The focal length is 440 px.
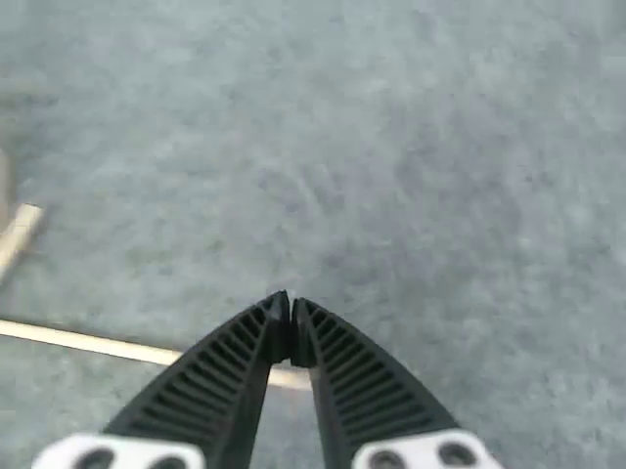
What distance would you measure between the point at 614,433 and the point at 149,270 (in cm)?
18.1

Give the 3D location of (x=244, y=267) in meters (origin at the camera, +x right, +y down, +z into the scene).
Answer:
(-0.027, 0.015, 0.182)

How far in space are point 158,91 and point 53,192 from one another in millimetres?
69

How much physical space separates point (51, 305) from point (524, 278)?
0.19 m

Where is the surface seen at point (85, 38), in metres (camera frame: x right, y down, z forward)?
(-0.119, -0.103, 0.238)

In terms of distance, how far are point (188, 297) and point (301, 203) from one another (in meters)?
0.06

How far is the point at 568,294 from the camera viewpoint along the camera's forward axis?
6.34 inches

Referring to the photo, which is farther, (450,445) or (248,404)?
(248,404)

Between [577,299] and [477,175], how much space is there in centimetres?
5.8

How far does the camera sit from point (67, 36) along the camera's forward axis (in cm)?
24.1

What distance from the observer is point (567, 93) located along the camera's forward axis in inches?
7.35

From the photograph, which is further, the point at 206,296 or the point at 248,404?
the point at 206,296

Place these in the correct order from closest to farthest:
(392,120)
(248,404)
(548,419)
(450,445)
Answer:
1. (450,445)
2. (248,404)
3. (548,419)
4. (392,120)

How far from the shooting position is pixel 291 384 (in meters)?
0.16

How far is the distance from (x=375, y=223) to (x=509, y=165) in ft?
0.19

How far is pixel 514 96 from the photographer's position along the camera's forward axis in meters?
0.19

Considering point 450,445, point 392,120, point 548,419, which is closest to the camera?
point 450,445

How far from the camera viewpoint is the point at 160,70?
22.3 centimetres

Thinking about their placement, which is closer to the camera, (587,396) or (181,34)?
(587,396)

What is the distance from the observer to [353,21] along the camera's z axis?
0.21 meters

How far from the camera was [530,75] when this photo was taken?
192 millimetres

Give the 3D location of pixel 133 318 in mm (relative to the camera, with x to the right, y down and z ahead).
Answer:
(-72, 36, 182)

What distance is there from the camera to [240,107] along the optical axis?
0.684 feet
